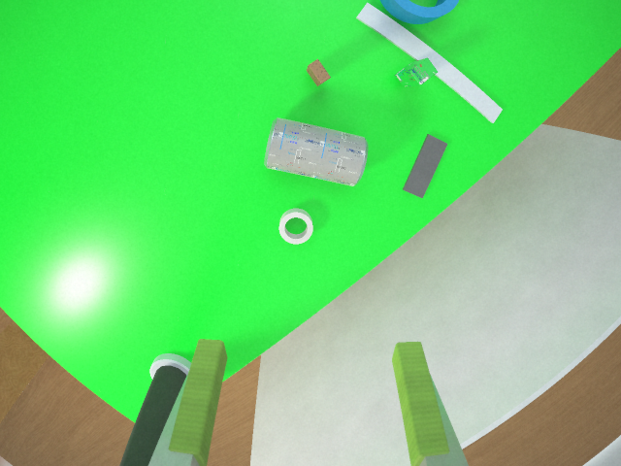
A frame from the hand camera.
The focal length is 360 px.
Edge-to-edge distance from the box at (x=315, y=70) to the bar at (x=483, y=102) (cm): 8.7
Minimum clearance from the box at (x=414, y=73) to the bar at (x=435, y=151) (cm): 7.4
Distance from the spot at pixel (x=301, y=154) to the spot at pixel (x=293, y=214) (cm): 10.1
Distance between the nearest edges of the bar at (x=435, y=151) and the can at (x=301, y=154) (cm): 7.7
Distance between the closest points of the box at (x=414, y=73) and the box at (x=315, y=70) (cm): 9.4
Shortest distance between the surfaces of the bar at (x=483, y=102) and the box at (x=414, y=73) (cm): 0.8
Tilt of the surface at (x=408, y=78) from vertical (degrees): 0
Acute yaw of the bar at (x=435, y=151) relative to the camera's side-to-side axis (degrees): 69
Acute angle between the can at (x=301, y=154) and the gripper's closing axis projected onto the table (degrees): 12
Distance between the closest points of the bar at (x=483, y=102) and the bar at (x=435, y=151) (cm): 7.0
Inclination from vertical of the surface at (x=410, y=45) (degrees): 90
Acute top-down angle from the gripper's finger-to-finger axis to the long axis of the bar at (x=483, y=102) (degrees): 32
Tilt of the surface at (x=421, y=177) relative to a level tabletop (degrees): 0
